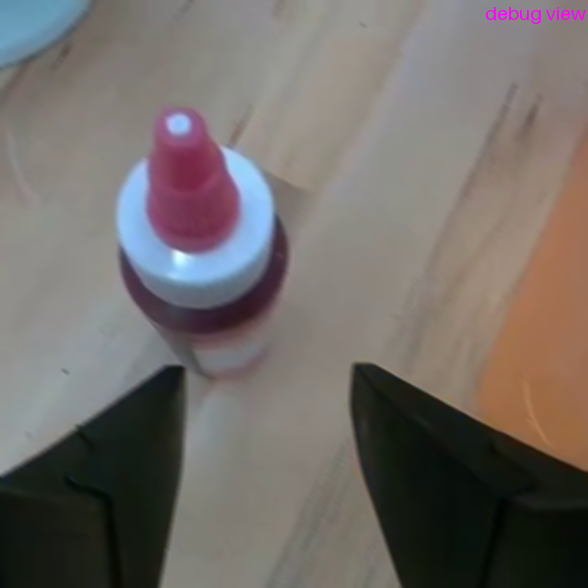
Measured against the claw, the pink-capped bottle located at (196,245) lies left.
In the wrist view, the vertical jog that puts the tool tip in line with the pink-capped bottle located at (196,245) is 1.3 in up.
